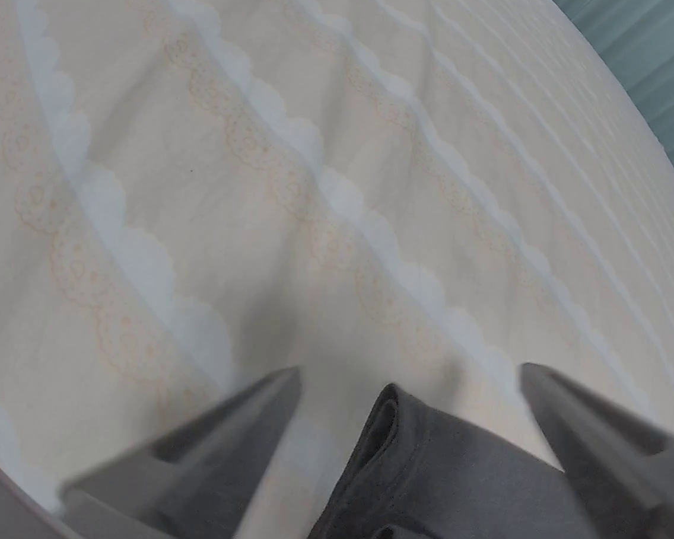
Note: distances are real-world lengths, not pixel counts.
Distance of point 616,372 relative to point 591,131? Approximately 31.4cm.
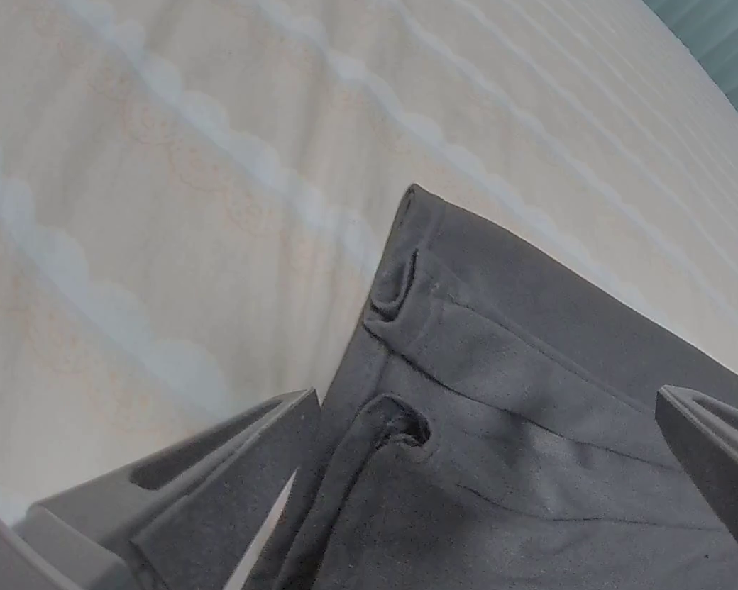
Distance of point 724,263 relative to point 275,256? Approximately 43.2cm.
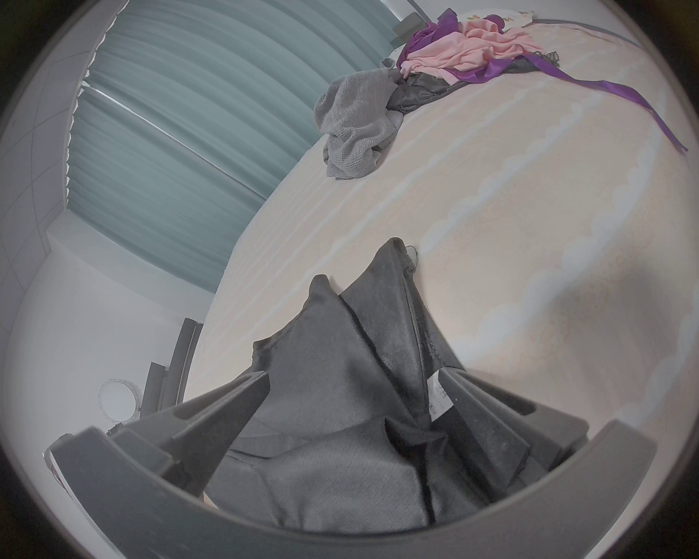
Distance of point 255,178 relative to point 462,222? Approximately 172.6cm.
